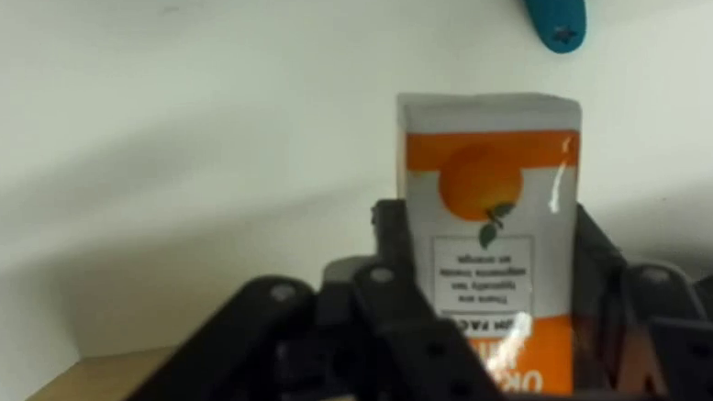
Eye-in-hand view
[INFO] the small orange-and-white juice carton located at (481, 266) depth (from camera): 15.0 cm
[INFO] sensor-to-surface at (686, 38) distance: 21.6 cm
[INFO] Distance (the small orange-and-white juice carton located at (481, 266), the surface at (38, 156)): 21.7 cm
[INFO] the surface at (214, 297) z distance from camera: 31.3 cm
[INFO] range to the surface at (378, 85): 24.3 cm
